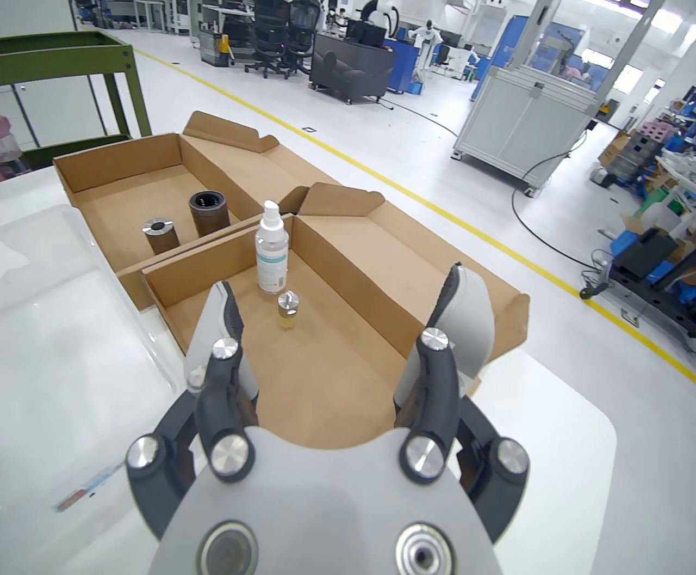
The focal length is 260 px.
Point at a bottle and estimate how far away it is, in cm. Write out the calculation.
Location: (271, 257)
Endpoints: (255, 247), (288, 247)
Size in pixels = 288 - 255 = 33 px
Physical size: about 3.9 cm
Depth = focal length * physical size / size in pixels = 260 * 3.9 / 33 = 30.7 cm
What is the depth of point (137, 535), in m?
0.20
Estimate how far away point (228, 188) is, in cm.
45.0
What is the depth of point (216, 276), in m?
0.36
